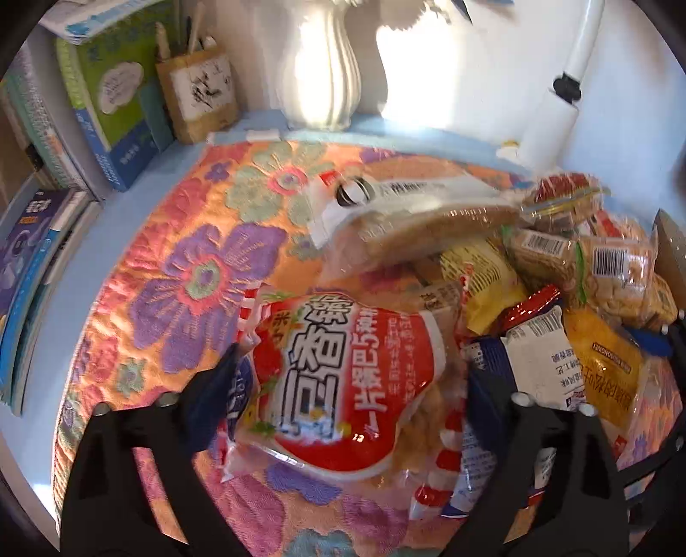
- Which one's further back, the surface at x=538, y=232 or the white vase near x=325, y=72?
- The white vase near x=325, y=72
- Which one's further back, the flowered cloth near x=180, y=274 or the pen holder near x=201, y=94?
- The pen holder
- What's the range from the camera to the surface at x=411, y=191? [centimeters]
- 14.1 centimeters
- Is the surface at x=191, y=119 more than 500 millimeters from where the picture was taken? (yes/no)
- No
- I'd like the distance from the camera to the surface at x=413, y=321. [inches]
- 3.4 inches
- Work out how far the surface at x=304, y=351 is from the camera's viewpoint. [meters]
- 0.079 meters
